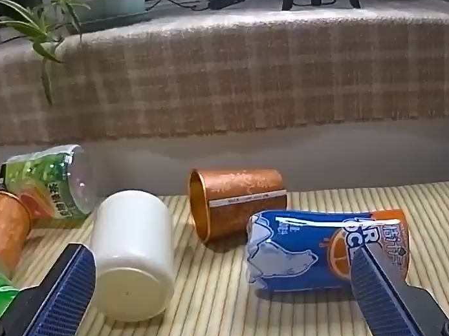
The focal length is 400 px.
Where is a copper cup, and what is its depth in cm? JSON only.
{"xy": [225, 198], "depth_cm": 35.2}
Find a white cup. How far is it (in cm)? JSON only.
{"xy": [132, 241], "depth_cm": 27.8}
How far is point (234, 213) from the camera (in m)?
0.355
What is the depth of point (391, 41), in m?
0.418
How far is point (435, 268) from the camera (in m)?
0.300
